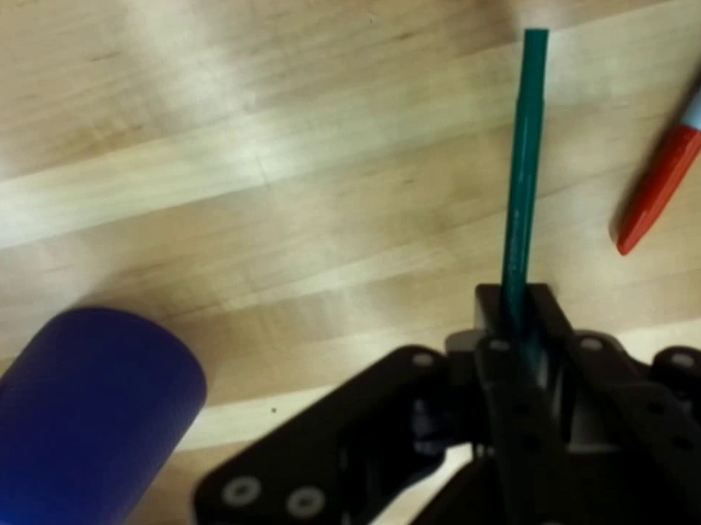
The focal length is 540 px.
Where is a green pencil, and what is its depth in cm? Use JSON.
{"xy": [525, 167], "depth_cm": 15.0}
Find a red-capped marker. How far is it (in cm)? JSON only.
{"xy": [663, 189], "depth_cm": 18.9}
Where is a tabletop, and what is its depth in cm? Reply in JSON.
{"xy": [280, 167], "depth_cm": 20.3}
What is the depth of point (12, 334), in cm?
25.0
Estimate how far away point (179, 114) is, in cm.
19.5
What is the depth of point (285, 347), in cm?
24.7
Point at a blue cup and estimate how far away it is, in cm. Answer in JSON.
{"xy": [83, 416], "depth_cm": 19.9}
